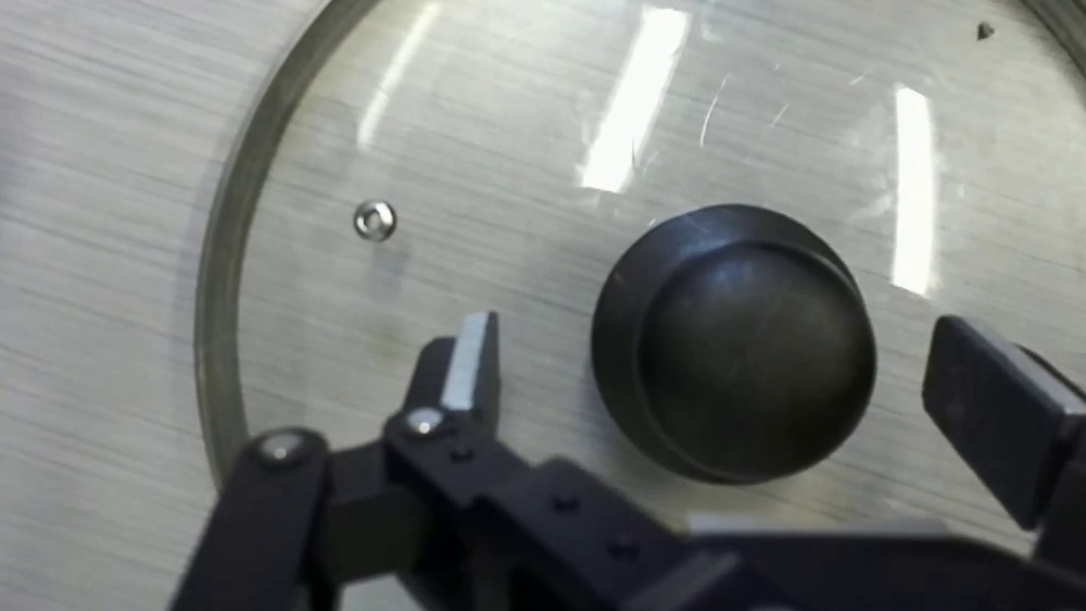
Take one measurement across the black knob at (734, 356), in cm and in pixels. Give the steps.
Physical size ≈ 5.6 cm
Edge pixels: (685, 215), (777, 476)
Size in pixels = √((777 − 685)² + (476 − 215)²) = 277 px
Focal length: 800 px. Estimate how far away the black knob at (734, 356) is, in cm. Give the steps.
Depth = focal length × physical size / size in pixels = 800 × 5.6 / 277 = 16.2 cm
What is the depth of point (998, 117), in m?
0.211
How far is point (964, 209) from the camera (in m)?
0.210
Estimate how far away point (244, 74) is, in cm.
21.8
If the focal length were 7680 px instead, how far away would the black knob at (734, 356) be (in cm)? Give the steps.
Depth = focal length × physical size / size in pixels = 7680 × 5.6 / 277 = 155.3 cm
